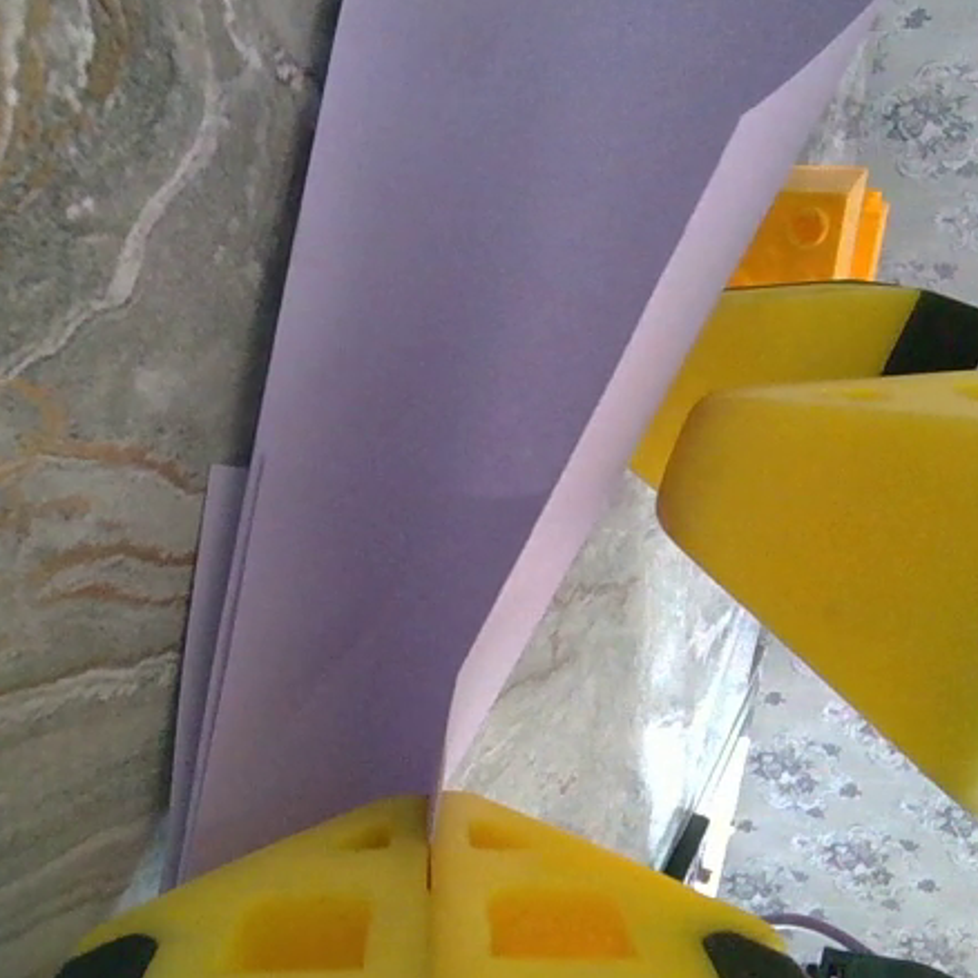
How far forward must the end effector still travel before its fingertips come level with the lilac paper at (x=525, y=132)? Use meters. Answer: about 0.018 m
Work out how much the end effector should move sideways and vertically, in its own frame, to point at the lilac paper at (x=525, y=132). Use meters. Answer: 0.009 m right and 0.069 m up
